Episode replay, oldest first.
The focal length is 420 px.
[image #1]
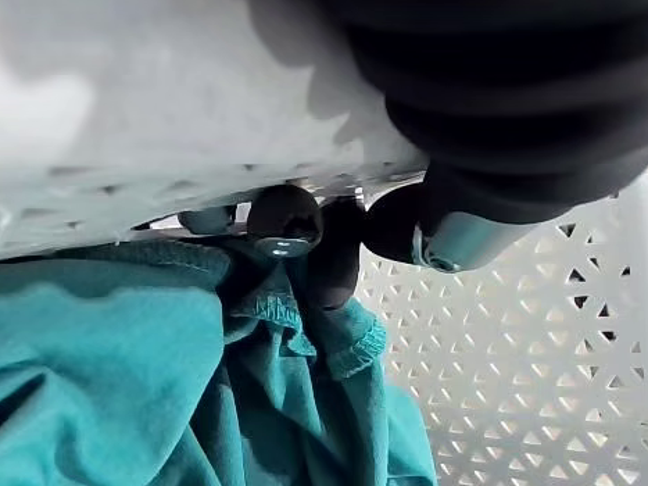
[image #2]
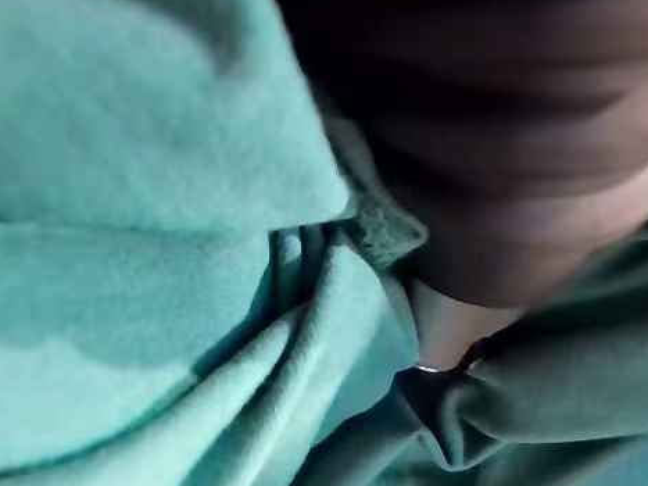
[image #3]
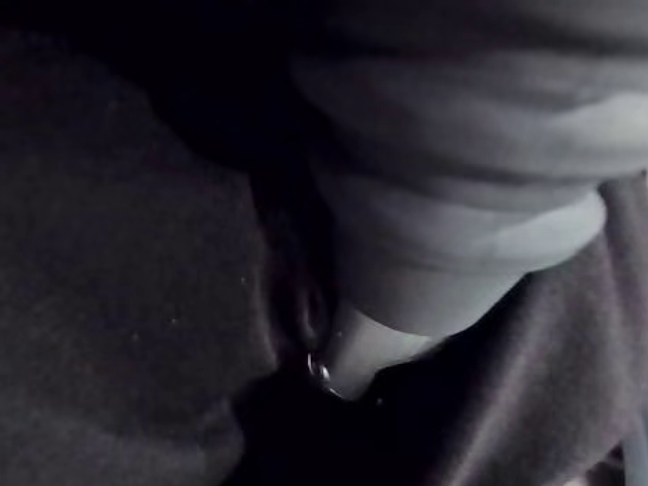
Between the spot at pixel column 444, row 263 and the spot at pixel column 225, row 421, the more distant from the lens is the spot at pixel column 225, row 421.
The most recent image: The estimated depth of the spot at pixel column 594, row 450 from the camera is 9 cm.
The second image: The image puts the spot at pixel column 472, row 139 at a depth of 6 cm.
